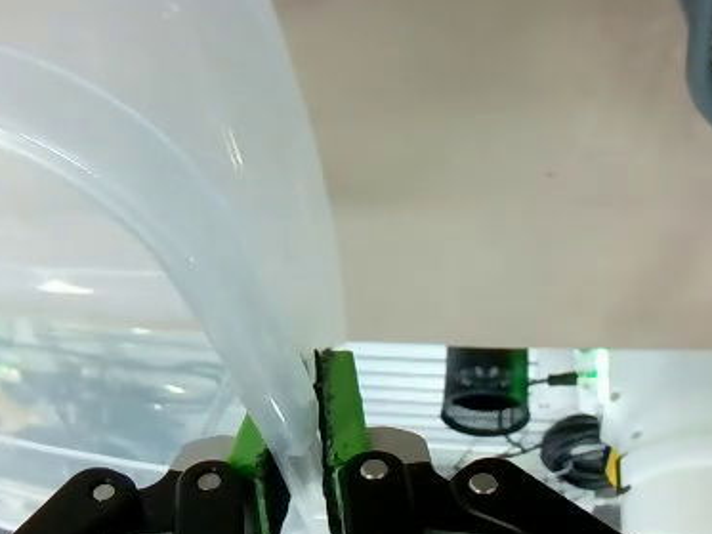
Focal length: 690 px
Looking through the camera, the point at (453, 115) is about 30.9 centimeters away.
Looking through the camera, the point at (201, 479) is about 10.8 centimeters away.
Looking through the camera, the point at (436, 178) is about 33.8 centimeters away.
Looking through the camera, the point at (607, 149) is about 31.0 centimeters away.
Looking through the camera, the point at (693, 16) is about 13.6 centimeters away.
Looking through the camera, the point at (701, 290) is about 37.3 centimeters away.
